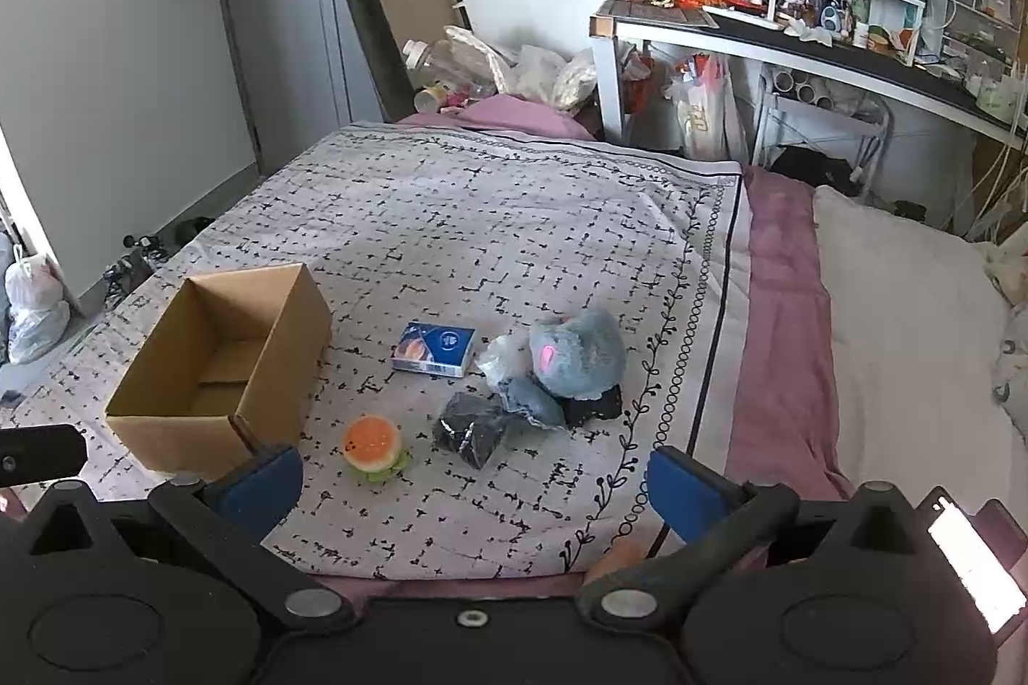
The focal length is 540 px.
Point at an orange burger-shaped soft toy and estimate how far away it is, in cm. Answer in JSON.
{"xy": [373, 445], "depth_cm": 40.2}
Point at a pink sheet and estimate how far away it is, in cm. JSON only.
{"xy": [782, 305], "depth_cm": 51.1}
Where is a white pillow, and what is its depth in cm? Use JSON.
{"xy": [912, 348], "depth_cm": 46.9}
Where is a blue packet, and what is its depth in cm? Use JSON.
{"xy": [435, 350], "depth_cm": 48.8}
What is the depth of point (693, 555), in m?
0.064
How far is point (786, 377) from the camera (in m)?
0.435
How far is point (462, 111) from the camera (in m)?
1.081
